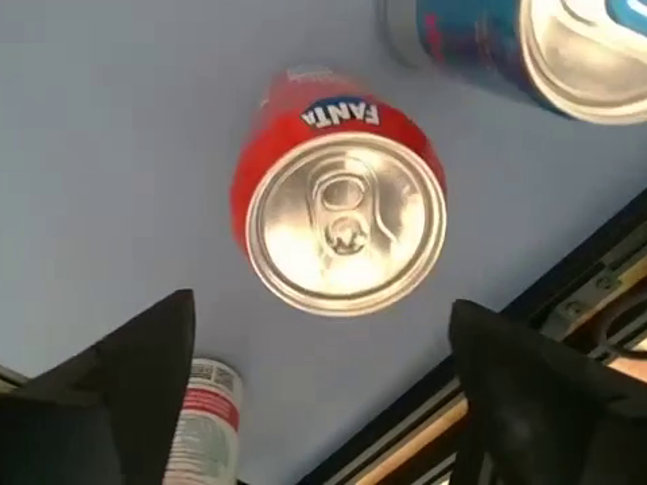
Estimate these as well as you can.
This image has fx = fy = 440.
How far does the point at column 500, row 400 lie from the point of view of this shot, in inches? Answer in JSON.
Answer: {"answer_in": 3.5}
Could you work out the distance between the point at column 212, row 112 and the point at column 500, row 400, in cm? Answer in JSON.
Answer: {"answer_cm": 18.4}
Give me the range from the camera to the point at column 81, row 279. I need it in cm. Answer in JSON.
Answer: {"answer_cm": 25.0}
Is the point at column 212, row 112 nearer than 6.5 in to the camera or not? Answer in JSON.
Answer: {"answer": false}
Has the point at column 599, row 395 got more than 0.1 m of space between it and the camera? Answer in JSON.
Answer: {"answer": false}
